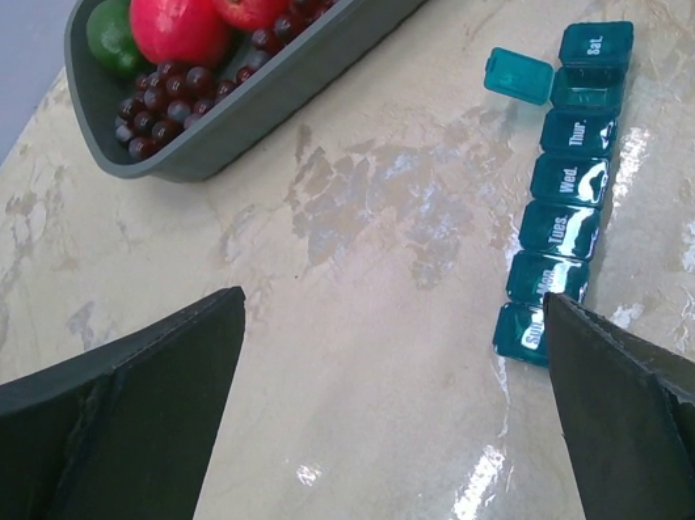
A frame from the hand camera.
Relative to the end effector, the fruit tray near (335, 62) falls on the left.
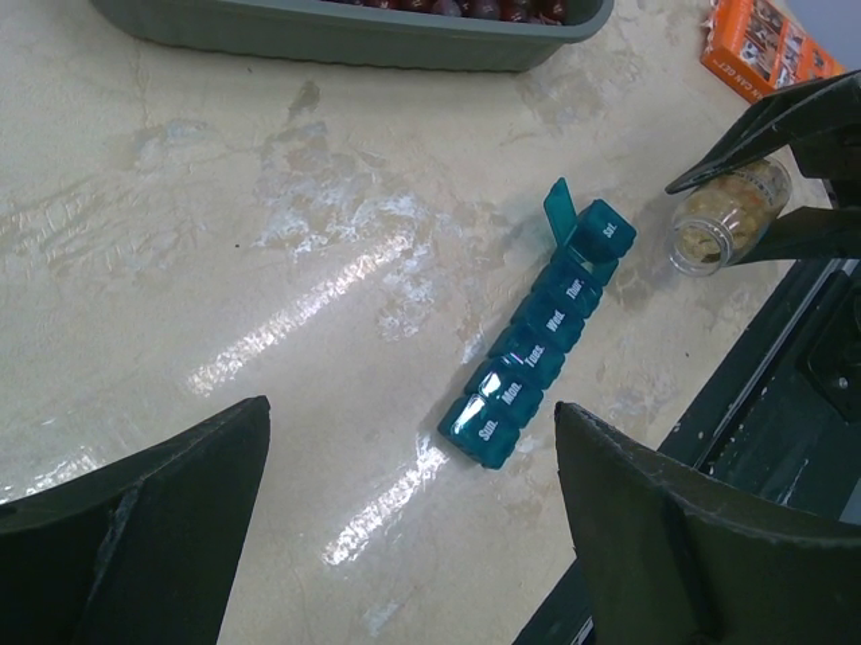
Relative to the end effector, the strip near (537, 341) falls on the right.
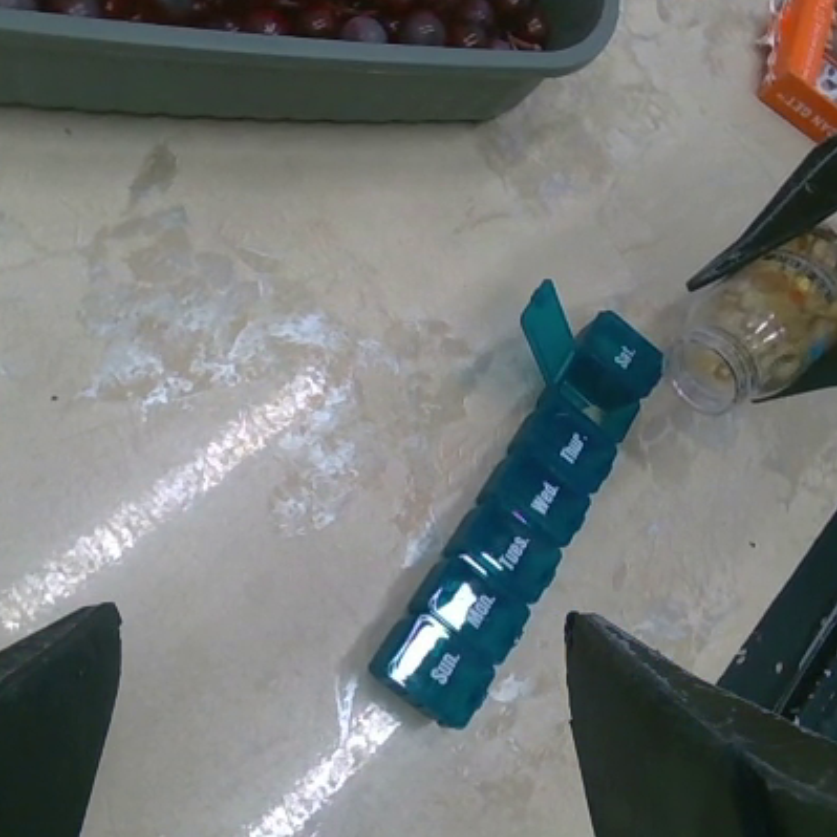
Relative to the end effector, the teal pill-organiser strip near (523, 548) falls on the right.
